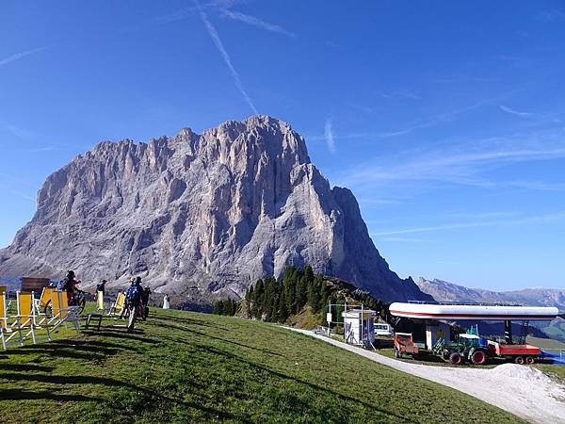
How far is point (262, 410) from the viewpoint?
11250 millimetres

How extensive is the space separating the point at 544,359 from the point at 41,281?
4427 centimetres

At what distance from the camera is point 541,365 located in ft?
119

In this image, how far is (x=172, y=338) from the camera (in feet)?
56.7

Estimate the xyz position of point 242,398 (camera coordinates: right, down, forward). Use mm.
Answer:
(-1101, 5118, 11727)

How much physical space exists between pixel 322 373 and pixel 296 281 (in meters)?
54.8

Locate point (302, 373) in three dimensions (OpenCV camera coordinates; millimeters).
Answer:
(792, 6318, 16672)

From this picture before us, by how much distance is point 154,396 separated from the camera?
1031 centimetres

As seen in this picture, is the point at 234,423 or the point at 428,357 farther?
the point at 428,357

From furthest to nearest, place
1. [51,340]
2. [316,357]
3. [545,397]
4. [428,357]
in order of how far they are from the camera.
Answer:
1. [428,357]
2. [545,397]
3. [316,357]
4. [51,340]

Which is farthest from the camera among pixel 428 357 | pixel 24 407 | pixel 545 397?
pixel 428 357

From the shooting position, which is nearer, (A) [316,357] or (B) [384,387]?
(B) [384,387]

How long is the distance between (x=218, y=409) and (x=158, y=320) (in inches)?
545

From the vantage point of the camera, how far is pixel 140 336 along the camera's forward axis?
53.6ft

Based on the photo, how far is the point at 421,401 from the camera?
1712 cm

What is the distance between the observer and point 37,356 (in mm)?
11820

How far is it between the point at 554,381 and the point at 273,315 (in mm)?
43044

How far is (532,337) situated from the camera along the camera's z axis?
200 ft

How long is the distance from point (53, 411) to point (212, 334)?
44.4 feet

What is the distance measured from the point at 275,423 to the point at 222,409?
138 cm

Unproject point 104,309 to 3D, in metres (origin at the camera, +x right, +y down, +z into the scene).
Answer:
(-10.87, 5.97, 26.09)

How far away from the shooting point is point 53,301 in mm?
15031

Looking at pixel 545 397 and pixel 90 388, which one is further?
pixel 545 397
